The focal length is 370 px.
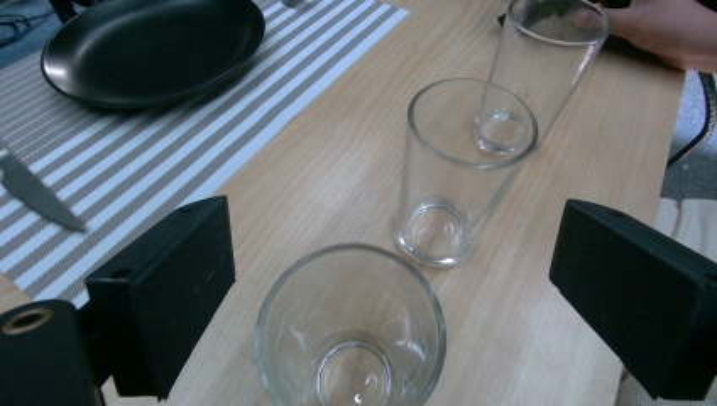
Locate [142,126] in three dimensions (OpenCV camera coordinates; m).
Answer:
(-0.195, -0.070, 0.331)

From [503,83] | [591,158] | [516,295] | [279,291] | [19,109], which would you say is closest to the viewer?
[279,291]

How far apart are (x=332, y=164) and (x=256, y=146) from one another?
7.0cm

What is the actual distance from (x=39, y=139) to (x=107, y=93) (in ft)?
0.23

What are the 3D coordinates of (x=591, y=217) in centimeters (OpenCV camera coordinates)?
(5.4, 0.3, 8.4)

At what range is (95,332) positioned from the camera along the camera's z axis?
0.06 m

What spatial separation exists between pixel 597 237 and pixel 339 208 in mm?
210

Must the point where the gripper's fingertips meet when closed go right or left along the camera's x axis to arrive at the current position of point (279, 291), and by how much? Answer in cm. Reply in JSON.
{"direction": "left", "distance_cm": 3.8}

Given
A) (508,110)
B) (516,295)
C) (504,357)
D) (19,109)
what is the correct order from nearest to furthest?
1. (508,110)
2. (504,357)
3. (516,295)
4. (19,109)

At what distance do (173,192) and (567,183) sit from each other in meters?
0.32

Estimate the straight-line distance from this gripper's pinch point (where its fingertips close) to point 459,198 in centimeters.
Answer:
8.2

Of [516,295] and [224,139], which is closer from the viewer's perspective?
[516,295]

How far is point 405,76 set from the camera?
372 millimetres

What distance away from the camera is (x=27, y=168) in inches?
11.94

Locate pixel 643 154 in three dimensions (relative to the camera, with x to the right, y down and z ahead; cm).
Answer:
(24.6, -4.1, 31.1)

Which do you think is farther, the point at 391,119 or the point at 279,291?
the point at 391,119

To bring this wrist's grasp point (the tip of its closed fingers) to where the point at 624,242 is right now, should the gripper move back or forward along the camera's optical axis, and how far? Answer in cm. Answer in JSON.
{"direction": "back", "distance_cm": 3.8}

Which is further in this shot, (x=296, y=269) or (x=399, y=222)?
(x=399, y=222)

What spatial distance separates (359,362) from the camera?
0.700 ft

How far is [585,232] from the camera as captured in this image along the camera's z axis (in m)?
0.09

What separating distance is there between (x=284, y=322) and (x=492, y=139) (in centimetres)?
15.4

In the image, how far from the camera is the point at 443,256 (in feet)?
0.77

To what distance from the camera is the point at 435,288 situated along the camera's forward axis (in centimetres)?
24.4

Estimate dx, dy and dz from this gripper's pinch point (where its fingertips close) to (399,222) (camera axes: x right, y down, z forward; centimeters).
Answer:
(1.8, 0.7, 13.0)

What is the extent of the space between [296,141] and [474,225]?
0.584 feet

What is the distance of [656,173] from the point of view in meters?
0.30

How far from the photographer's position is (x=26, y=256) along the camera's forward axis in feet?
0.84
